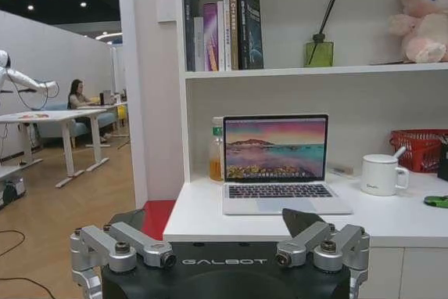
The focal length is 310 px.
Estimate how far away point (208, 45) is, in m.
0.162
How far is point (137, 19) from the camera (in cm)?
20.9
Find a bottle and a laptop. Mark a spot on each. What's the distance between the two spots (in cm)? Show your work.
Bottle: pixel (320, 49), depth: about 18.1 cm
Laptop: pixel (274, 153), depth: about 16.4 cm
Gap across the image: about 6.9 cm
Depth gap = 18.1 - 16.4 = 1.7 cm
Distance = sqrt(gap across the image^2 + depth gap^2) = sqrt(6.9^2 + 1.7^2) = 7.1 cm
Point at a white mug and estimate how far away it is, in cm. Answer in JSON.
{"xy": [381, 169], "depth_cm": 14.2}
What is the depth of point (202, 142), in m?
0.203
